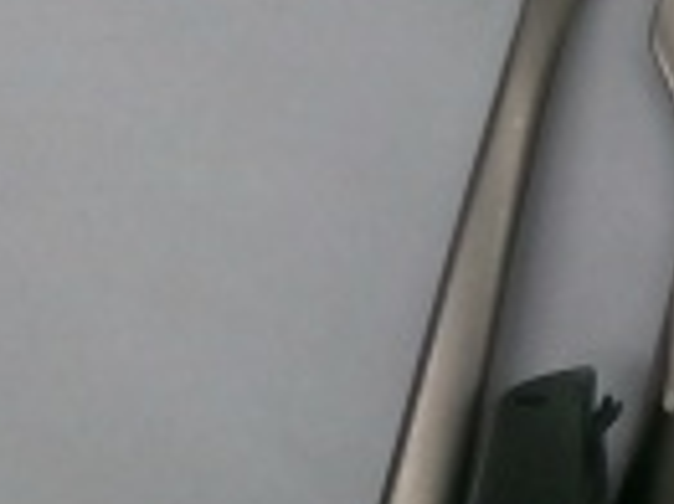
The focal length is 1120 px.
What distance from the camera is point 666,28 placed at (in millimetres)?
108

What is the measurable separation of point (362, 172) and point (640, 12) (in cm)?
3.2

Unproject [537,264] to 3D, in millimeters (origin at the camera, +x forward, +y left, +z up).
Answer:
(111, -20, -1)

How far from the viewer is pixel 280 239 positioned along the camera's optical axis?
0.119 m

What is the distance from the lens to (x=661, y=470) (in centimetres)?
10.2

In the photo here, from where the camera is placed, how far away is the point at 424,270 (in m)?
0.115

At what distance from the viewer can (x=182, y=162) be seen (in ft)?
0.406

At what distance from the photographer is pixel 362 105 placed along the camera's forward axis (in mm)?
119

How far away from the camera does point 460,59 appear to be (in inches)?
4.59

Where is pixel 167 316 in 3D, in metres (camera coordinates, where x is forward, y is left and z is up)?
(0.122, 0.017, -0.007)

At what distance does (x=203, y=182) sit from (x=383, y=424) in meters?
0.032

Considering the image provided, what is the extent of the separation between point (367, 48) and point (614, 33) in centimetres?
2.5

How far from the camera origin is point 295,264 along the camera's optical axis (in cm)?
11.8

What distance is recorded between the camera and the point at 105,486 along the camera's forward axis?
121mm

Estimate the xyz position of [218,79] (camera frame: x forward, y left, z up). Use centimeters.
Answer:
(12.4, 1.1, 1.8)

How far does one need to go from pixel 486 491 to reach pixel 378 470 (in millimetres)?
39

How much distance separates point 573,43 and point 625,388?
0.115 feet
